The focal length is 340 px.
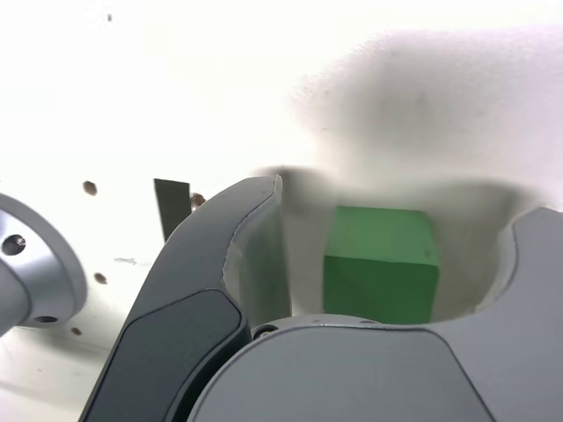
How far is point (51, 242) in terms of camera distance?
0.674ft

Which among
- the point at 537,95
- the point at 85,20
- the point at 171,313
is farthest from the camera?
the point at 85,20

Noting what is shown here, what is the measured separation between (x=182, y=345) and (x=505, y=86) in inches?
5.22

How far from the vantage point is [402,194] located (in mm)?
148

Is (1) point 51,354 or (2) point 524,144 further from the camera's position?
(1) point 51,354

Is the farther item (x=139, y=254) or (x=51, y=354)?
(x=51, y=354)

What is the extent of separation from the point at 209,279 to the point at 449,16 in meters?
0.12

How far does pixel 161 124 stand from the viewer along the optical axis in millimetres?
159

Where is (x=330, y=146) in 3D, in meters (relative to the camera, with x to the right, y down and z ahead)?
(0.022, -0.028, 0.145)

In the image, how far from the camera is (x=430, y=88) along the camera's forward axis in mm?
126

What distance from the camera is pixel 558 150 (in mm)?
126

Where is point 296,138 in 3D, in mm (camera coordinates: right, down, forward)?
(7, -31, 147)

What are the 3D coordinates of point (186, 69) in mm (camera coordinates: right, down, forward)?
(-39, -60, 144)

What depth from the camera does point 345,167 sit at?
0.485ft

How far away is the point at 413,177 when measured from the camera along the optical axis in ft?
0.47

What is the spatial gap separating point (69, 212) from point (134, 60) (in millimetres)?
103

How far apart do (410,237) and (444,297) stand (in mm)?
58

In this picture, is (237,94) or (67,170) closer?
(237,94)

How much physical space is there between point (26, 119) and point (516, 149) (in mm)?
226

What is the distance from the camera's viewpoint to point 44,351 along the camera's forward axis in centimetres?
28.4

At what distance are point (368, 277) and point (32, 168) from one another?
0.622ft

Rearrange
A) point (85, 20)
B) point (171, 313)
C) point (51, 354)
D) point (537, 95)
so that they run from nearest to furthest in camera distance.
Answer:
point (171, 313) < point (537, 95) < point (85, 20) < point (51, 354)

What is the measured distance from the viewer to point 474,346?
0.06 meters
